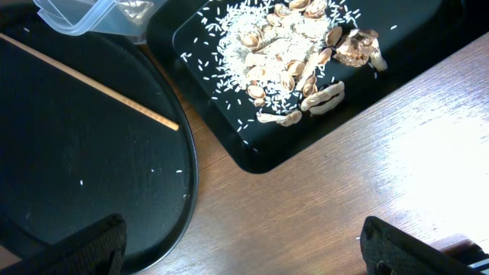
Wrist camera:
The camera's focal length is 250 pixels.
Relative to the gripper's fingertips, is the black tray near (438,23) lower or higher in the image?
In the image, the black tray near (438,23) appears higher than the gripper's fingertips.
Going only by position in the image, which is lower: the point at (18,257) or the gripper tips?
In the image, the point at (18,257) appears lower than the gripper tips.
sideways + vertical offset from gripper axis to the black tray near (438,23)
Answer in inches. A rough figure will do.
It's 7 inches to the right and 3 inches up.
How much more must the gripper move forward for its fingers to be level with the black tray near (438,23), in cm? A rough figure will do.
19 centimetres along the approach axis.
